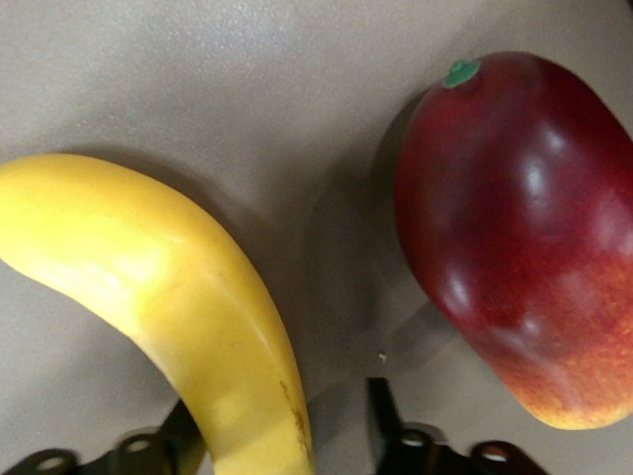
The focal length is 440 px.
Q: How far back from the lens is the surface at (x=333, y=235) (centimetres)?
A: 14.7 cm
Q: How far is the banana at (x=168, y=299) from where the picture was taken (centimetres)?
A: 10.9 cm
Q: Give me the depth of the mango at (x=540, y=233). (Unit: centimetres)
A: 9.4 cm
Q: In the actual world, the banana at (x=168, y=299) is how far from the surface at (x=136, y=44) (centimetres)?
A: 7.2 cm
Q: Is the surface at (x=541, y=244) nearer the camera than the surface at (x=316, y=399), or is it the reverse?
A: the surface at (x=541, y=244)
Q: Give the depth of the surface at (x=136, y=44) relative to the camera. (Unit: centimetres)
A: 12.1 cm
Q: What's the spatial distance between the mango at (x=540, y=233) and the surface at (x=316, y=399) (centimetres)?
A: 10.9 cm
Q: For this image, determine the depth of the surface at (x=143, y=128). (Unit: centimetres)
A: 12.9 cm
